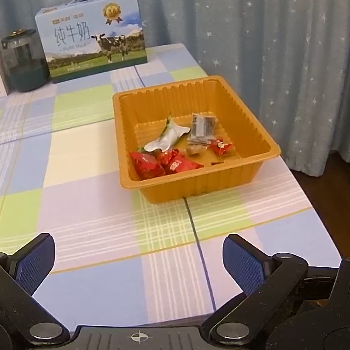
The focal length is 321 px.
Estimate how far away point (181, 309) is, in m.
0.324
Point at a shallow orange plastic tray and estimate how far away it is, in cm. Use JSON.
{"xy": [250, 118], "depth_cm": 47.1}
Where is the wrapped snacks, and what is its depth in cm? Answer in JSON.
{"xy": [174, 147], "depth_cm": 54.9}
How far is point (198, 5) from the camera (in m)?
0.986
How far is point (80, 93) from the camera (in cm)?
78.1
